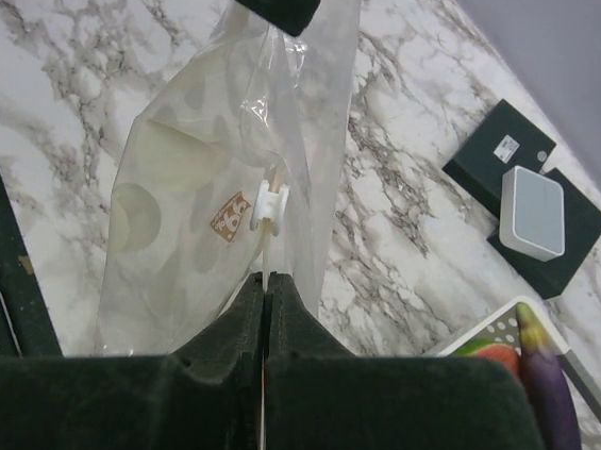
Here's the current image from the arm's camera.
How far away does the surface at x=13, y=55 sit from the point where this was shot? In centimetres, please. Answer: 44.6 centimetres.
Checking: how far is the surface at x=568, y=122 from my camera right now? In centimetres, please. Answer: 63.0 centimetres.
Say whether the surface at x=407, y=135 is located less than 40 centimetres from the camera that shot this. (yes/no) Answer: No.
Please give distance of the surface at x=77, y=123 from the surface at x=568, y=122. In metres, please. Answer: 0.670 metres.
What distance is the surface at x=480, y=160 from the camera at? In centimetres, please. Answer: 53.7 centimetres.
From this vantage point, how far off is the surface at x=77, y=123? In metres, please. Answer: 0.434 metres.
